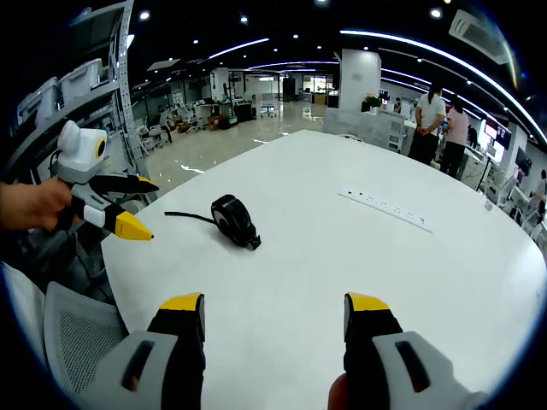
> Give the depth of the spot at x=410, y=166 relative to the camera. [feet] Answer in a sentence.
The distance from the camera to the spot at x=410, y=166 is 2.2 feet.
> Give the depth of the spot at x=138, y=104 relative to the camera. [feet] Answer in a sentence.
The distance from the camera to the spot at x=138, y=104 is 11.9 feet.
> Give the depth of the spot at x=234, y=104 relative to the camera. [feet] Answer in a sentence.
The distance from the camera to the spot at x=234, y=104 is 14.4 feet.
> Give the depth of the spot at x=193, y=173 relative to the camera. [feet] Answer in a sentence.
The distance from the camera to the spot at x=193, y=173 is 7.8 feet.
